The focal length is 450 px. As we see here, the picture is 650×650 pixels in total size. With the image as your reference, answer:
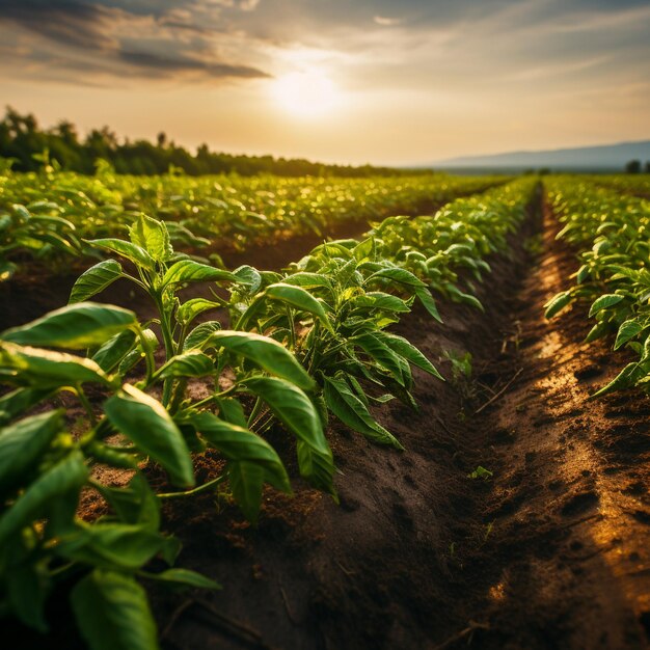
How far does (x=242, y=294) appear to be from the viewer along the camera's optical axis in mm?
1878

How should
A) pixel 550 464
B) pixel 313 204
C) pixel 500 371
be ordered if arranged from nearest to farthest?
pixel 550 464 → pixel 500 371 → pixel 313 204

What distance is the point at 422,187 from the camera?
50.5 ft

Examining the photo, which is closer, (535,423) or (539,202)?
(535,423)

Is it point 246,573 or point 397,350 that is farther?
point 397,350

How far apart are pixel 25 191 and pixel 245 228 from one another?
2325 mm

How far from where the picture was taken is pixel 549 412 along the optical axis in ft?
8.50

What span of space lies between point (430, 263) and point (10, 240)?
3.62 meters

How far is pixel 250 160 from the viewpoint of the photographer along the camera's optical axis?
30328 millimetres

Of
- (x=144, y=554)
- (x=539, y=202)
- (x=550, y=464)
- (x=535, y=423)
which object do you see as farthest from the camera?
(x=539, y=202)

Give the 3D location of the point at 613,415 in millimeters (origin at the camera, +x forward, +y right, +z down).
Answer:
(2281, 1462, 461)

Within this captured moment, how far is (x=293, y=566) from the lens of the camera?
138 centimetres

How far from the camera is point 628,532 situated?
1539 mm

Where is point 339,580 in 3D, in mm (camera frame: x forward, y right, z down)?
(1399, 44, 797)

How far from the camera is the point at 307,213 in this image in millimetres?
7734

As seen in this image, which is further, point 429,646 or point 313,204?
point 313,204

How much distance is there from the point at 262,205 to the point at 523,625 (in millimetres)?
6549

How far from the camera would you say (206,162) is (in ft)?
87.1

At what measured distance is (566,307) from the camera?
161 inches

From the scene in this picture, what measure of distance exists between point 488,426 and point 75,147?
2223 cm

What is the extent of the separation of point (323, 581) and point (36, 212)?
12.1 ft

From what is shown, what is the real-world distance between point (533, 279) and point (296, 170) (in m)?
29.6

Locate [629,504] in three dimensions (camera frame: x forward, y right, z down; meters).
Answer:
(1.68, 1.14, 0.67)
